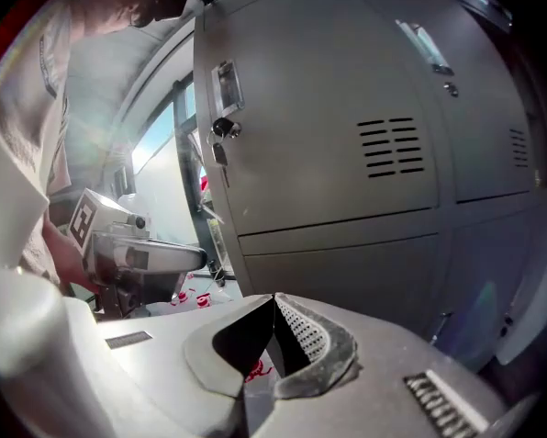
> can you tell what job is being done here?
not for sure, maybe opening a locker
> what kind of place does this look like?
a room with metal lockers
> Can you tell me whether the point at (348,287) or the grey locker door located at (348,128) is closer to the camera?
The grey locker door located at (348,128)
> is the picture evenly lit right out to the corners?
no, the corners go dark
